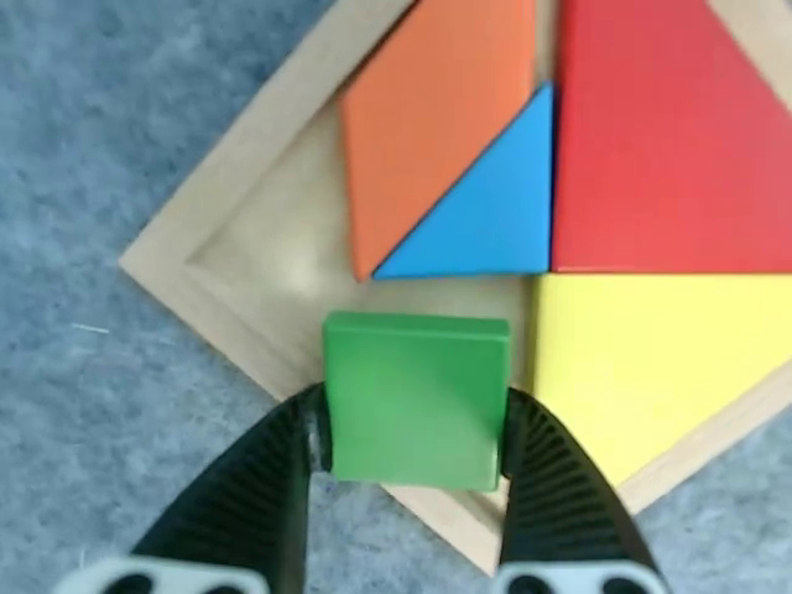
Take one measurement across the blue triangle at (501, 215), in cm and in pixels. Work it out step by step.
True size ≈ 2.4 cm
Edge pixels: (460, 178), (549, 259)
Size in pixels = √((549 − 460)² + (259 − 178)²) = 120 px
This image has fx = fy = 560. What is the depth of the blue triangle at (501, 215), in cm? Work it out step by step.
Depth = focal length × true size ÷ size in pixels = 560 × 2.4 ÷ 120 = 11.2 cm
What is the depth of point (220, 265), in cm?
11.5
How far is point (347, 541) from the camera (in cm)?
14.2
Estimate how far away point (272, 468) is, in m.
0.094
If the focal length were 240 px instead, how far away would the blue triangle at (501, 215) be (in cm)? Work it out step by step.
Depth = focal length × true size ÷ size in pixels = 240 × 2.4 ÷ 120 = 4.8 cm
